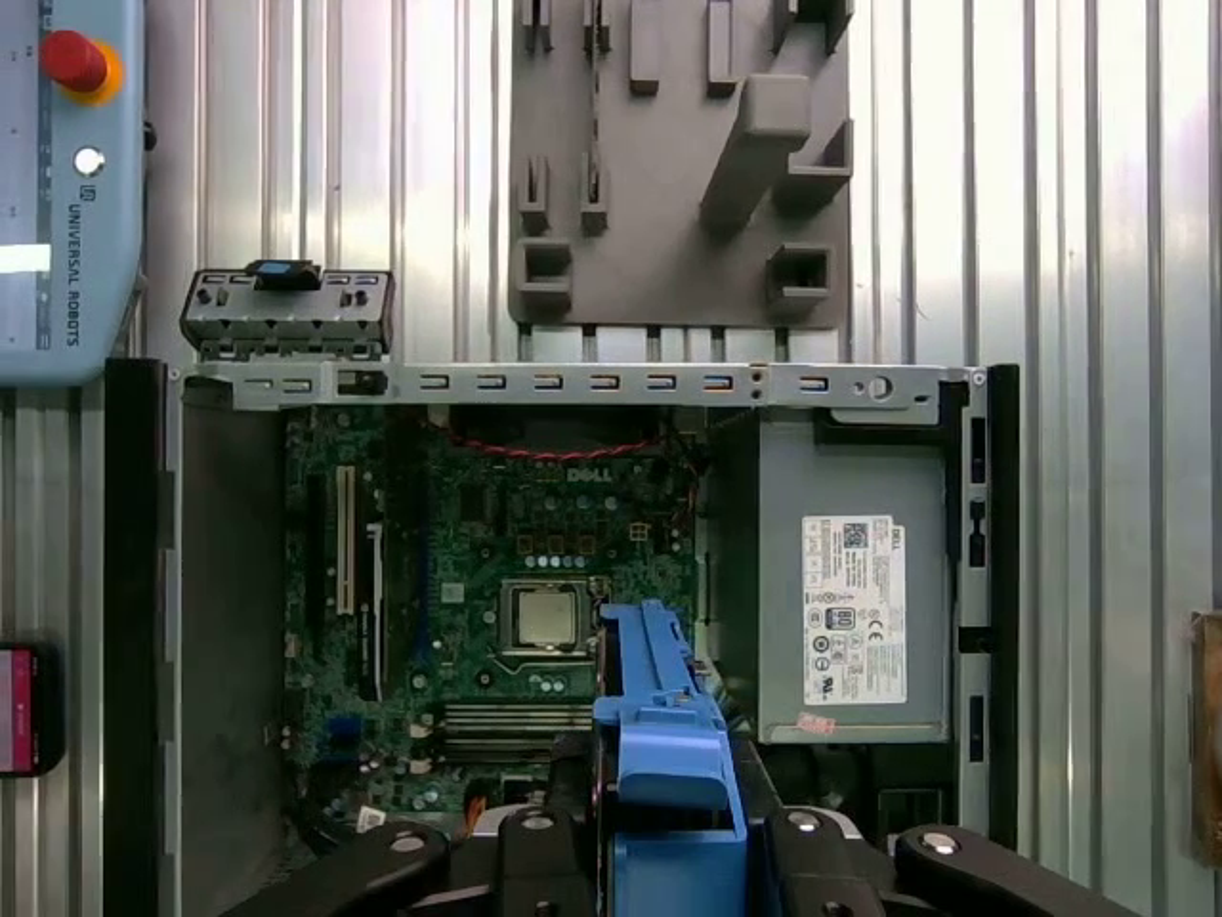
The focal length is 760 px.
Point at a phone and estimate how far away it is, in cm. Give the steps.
Position in the image: (31, 673)
Opposite edges: (32, 642), (32, 776)
Span in the image = 776 - 642 = 134 px
Physical span ≈ 7.9 cm
Distance from the camera = focal length × physical span / span in the image = 760 × 7.9 / 134 = 44.8 cm
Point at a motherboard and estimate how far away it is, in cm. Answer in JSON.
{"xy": [455, 562], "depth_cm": 44.6}
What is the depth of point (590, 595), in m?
0.444
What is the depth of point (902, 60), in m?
0.472
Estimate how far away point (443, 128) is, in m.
0.465
